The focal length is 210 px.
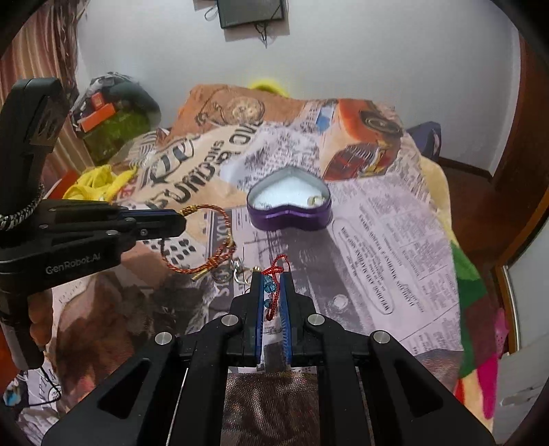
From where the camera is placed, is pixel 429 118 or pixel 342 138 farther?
pixel 429 118

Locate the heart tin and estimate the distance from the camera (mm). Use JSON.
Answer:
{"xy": [289, 209], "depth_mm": 233}

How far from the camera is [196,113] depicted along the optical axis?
0.57 meters

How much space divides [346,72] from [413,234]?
4.189 feet

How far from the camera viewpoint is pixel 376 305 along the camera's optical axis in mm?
155

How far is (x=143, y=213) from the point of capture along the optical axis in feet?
0.43

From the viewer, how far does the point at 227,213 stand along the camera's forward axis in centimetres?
28.0

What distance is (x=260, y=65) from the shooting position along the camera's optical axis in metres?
1.07

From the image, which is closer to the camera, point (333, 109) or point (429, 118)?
point (333, 109)

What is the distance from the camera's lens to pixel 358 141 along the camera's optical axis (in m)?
0.47

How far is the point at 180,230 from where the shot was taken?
0.512 ft

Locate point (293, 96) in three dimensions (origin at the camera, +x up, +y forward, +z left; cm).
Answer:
(85.9, 119.7, -17.1)

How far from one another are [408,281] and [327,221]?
4.55 inches

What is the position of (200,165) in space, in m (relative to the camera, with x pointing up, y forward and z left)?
(0.110, 0.355, 0.120)

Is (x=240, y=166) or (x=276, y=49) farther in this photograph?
(x=276, y=49)

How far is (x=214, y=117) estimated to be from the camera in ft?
1.75

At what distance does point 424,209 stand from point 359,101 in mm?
554

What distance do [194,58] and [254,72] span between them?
0.45 metres
